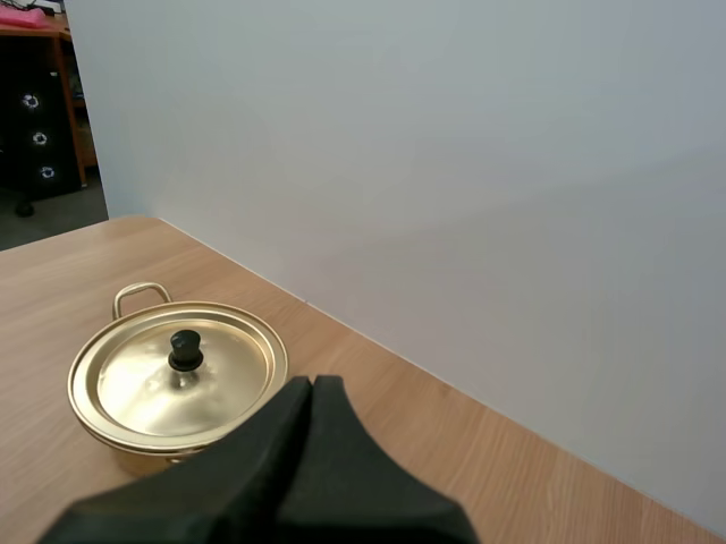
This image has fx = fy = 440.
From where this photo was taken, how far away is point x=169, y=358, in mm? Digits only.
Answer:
358
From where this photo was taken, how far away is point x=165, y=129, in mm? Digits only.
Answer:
600
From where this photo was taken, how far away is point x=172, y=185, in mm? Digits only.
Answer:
640
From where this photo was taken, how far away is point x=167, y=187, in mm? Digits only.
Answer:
652
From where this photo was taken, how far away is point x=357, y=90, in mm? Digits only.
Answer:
418
